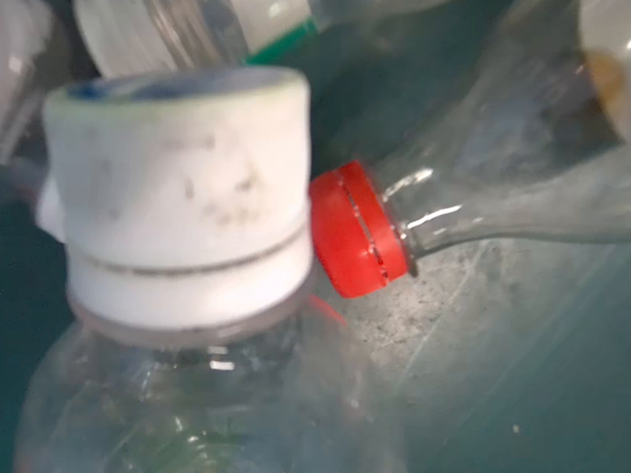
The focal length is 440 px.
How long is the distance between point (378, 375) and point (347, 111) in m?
0.082

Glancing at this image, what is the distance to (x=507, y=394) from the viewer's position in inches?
6.55

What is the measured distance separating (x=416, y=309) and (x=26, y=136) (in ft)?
0.409

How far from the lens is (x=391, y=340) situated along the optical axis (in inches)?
6.20

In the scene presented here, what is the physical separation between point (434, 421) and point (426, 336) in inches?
1.22

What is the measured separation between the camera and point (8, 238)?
136 mm

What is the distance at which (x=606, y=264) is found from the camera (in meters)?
0.157

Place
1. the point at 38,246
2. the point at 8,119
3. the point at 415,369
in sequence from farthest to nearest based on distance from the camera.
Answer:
1. the point at 415,369
2. the point at 38,246
3. the point at 8,119

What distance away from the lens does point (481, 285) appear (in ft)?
0.510

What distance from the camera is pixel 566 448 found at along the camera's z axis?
0.568 ft

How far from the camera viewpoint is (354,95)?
0.137 m

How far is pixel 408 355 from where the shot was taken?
0.160 m

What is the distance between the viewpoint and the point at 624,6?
0.298 feet

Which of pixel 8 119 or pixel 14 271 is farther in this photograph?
pixel 14 271

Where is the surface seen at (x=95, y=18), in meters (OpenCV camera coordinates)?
(-0.048, -0.045, 0.091)

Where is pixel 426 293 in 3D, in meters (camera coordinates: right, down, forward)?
(0.033, 0.018, 0.154)

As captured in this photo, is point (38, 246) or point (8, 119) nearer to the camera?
point (8, 119)

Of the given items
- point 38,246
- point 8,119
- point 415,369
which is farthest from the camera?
point 415,369

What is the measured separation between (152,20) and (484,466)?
172 mm

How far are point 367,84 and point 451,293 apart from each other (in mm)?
66

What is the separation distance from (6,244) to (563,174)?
159mm

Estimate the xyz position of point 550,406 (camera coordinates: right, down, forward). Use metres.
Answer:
(0.075, 0.054, 0.169)
